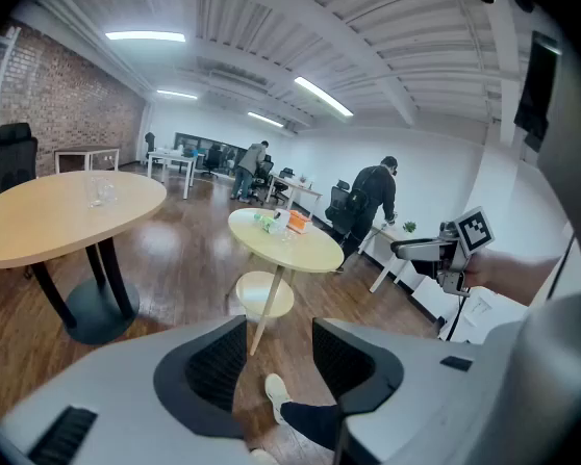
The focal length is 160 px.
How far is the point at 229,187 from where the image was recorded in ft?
14.47

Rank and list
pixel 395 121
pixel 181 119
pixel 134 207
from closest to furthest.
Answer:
pixel 134 207
pixel 395 121
pixel 181 119

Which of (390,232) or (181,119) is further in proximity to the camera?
(181,119)

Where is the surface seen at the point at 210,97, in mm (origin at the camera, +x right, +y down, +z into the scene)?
(-2565, -4560, 3930)

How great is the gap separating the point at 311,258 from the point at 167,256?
4.448 ft

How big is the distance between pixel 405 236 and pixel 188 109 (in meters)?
6.84

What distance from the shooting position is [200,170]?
511.5 cm

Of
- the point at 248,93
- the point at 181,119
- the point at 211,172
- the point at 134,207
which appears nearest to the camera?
the point at 134,207

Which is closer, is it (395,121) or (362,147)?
(395,121)

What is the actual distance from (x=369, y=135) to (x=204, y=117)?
5.05 metres

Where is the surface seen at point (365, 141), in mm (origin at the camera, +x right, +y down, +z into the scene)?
(1665, -1981, 3035)

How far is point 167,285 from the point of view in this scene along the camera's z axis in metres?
0.95

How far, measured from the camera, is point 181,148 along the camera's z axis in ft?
7.70

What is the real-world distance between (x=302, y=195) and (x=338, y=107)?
2913 mm

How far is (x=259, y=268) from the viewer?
1.57 metres

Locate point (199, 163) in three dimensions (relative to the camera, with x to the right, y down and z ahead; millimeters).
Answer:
(-3297, -2554, 4985)

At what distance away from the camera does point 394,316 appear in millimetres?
1544

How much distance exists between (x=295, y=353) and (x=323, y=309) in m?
0.55

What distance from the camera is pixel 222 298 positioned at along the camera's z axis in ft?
3.55

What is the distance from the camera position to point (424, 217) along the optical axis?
209.4 cm

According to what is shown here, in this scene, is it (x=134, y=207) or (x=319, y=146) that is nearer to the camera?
(x=134, y=207)

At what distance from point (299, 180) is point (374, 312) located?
3296 millimetres

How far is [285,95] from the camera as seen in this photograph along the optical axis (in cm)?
342.8
